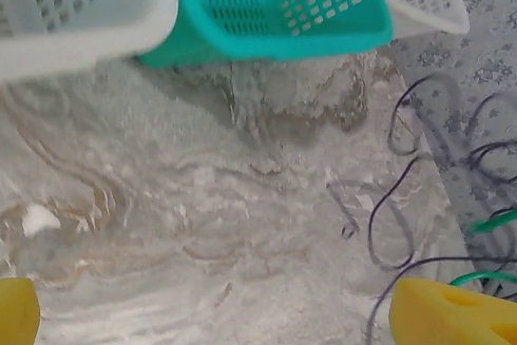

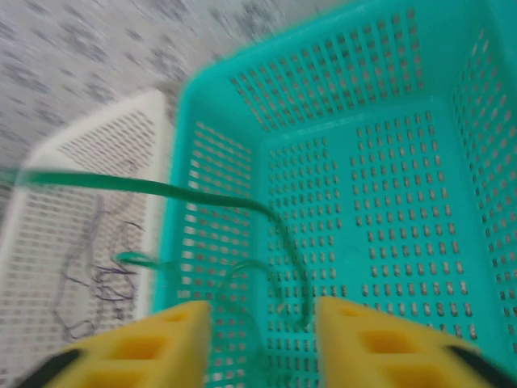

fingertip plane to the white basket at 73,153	34.9 centimetres
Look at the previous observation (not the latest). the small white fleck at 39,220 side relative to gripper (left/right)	Left
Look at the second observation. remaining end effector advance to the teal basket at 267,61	23.9 centimetres
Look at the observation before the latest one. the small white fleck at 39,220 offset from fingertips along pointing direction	13.1 centimetres
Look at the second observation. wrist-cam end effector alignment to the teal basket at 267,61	0.7 centimetres right, then 6.0 centimetres up
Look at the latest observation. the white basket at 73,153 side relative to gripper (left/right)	Left
